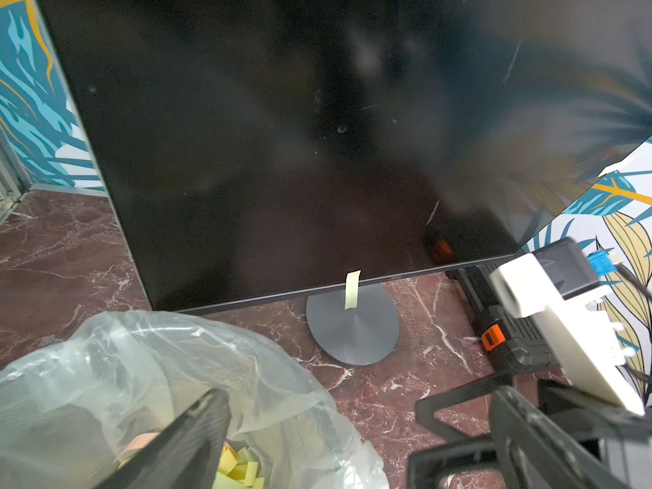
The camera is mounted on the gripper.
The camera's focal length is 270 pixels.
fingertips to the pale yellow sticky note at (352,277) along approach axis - 25.1 centimetres.
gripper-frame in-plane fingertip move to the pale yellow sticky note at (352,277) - Left: 0.8 centimetres; down: 12.0 centimetres.
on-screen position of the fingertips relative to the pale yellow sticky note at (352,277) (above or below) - Below.
